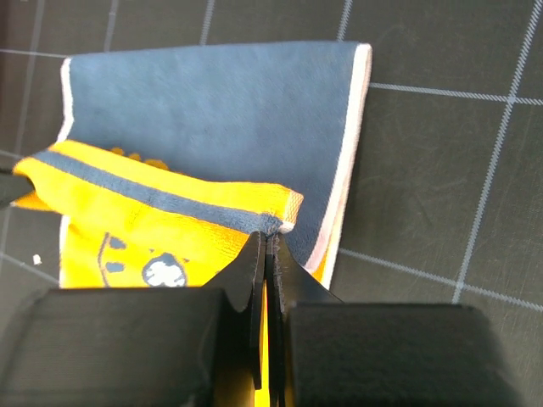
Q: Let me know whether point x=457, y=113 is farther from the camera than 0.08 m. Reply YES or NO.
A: YES
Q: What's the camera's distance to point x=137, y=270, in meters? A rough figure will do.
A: 0.28
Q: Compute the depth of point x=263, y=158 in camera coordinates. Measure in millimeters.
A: 228
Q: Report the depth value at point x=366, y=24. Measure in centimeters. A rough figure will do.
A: 21
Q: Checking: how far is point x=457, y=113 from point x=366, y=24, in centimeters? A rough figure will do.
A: 8
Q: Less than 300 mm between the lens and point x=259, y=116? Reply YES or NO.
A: YES
